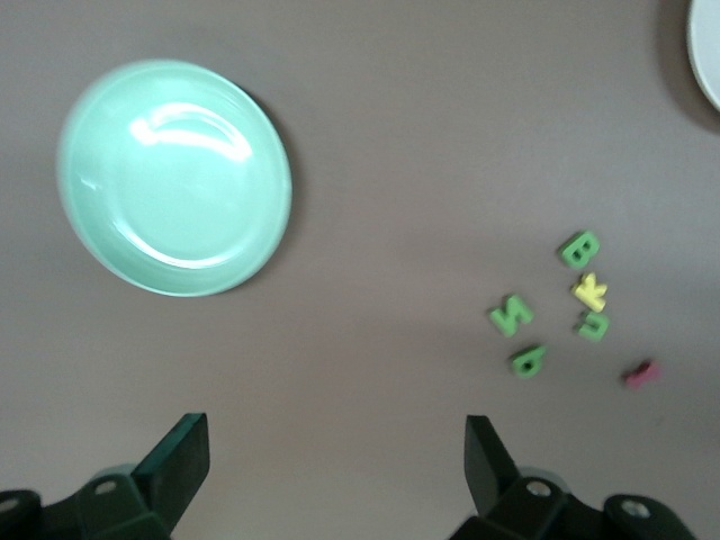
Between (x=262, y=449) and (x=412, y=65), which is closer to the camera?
(x=412, y=65)

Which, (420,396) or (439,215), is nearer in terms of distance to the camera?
(439,215)

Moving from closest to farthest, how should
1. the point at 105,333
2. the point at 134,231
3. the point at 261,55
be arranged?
the point at 261,55, the point at 134,231, the point at 105,333

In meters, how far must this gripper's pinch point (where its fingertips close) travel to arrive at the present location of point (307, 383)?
0.28

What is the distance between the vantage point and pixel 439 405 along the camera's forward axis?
444mm

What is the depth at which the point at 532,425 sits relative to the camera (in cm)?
44.8

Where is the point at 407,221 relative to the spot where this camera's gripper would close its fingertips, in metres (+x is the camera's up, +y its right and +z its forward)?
(0.112, 0.051, 0.240)

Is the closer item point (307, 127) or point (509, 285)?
point (307, 127)

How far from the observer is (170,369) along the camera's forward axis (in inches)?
17.25

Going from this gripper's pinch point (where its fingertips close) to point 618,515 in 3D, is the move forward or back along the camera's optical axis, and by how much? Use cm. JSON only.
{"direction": "back", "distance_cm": 7.1}

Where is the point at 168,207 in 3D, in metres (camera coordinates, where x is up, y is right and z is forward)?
(0.062, -0.180, 0.400)

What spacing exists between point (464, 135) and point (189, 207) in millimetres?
257

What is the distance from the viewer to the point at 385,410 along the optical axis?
44.6cm

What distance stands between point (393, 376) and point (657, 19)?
391 millimetres

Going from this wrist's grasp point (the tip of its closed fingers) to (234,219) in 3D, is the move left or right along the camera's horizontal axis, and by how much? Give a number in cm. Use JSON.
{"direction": "left", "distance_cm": 10.8}

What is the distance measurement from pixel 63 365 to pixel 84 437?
8.2cm

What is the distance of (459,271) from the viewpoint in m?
0.41

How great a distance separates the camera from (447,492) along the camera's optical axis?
1.529ft

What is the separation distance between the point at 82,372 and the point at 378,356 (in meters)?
0.30

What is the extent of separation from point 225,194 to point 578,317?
0.36 metres

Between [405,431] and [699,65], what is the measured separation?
0.42 meters

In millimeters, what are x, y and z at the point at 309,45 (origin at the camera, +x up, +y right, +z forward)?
(197, -46, 373)

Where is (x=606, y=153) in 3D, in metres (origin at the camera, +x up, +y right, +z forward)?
(0.109, 0.219, 0.389)

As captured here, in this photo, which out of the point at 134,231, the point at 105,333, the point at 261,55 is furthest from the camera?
the point at 105,333

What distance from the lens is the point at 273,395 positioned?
443 millimetres

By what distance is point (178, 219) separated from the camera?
1.317 feet

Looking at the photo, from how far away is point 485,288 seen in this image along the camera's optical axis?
1.369 ft
